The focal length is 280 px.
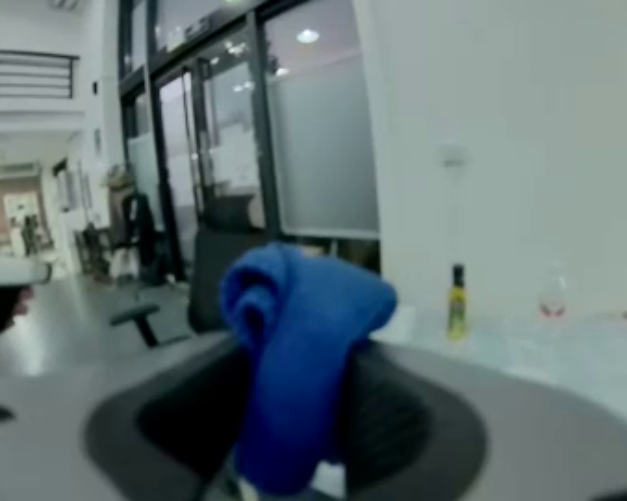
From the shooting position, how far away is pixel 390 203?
1369 mm

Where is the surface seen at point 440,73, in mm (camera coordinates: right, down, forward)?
(600, -777, 1056)

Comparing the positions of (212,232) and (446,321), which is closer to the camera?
(446,321)

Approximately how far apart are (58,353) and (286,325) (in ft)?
9.446

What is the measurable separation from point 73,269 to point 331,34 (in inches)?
195.65

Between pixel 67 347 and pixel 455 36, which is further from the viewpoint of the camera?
pixel 67 347

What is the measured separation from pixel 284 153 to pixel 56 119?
13.429 ft

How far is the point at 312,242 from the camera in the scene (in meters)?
2.240

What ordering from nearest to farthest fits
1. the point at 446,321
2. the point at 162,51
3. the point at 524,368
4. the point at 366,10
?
the point at 524,368 → the point at 446,321 → the point at 366,10 → the point at 162,51

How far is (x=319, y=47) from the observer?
1.620 m

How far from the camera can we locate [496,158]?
3.501ft

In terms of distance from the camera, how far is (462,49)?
0.967 meters

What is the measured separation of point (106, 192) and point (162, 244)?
94.3 centimetres

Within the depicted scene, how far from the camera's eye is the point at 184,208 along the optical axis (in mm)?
2825

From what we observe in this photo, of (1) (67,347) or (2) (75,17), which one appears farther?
(2) (75,17)

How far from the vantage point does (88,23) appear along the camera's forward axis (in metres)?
2.715

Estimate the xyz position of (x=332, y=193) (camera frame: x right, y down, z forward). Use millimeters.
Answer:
(141, -395, 1930)

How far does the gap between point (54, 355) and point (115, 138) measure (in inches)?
114.85

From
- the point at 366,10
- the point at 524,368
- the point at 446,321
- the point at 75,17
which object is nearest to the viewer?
the point at 524,368

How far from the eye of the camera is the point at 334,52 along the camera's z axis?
5.200 ft

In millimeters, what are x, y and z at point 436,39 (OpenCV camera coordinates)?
(595, -931, 1004)

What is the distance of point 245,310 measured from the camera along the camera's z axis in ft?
0.322

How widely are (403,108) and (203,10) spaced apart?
2.506 metres
